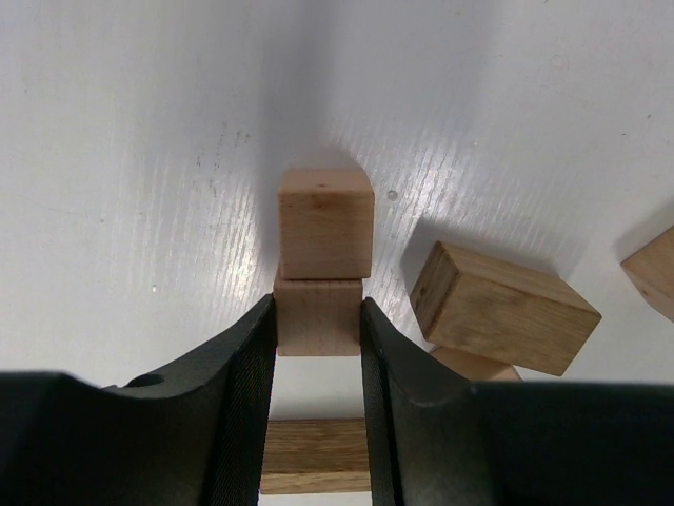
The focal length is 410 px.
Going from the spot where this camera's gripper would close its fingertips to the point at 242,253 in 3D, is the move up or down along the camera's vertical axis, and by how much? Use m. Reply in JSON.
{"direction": "up", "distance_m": 0.019}

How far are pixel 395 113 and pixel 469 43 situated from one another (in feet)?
0.104

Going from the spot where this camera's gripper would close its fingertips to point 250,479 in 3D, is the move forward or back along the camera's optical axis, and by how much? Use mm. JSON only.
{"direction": "back", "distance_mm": 50}

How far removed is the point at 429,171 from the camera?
15.1cm

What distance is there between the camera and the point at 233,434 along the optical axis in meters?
0.083

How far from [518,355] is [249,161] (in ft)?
0.402

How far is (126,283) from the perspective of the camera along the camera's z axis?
0.167 meters

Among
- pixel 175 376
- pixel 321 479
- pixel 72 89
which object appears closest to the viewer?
pixel 175 376

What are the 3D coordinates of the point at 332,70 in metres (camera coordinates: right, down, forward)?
(-0.001, -0.061, 0.135)

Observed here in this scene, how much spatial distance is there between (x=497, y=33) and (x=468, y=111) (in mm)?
25

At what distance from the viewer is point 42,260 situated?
6.36 inches

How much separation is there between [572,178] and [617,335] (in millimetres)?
84

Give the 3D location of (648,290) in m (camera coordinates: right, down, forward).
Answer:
(0.126, 0.014, 0.164)

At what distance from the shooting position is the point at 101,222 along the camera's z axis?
6.13 inches

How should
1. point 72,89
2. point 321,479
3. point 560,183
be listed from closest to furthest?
point 72,89
point 560,183
point 321,479

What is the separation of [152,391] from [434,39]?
129 millimetres

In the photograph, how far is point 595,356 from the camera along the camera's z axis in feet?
0.631

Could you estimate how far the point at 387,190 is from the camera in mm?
154

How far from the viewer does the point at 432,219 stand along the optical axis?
0.524 feet

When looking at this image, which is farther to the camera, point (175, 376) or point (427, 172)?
point (427, 172)

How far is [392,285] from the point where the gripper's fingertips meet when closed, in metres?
0.038

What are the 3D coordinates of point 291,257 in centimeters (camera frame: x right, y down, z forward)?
(-1.4, 0.1, 13.5)

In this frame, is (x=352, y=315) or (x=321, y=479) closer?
(x=352, y=315)

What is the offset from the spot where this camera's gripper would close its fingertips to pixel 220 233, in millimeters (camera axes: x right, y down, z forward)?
(-38, -26, 10)

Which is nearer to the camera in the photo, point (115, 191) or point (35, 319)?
point (115, 191)

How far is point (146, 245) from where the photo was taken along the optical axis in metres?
0.160

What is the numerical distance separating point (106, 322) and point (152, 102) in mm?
95
